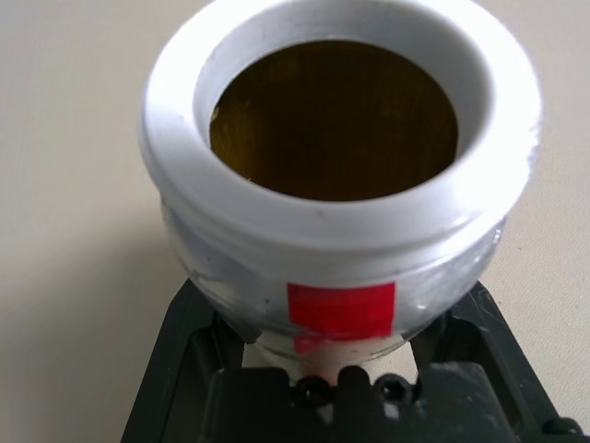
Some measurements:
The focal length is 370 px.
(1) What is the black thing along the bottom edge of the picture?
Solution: The gripper
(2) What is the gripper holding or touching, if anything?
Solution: It seems to be holding a rounded, clear and white container with a red patch on its side.
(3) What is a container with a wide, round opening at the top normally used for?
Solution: It is normally used for holding things, such as liquids or small items.
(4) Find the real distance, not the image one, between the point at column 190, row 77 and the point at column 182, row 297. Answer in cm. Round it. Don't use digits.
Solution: Five centimetres
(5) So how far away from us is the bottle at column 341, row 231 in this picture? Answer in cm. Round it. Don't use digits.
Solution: Five centimetres
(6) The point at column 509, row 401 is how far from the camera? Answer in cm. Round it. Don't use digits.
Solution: Six centimetres
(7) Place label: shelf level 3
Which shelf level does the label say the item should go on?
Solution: Level 3
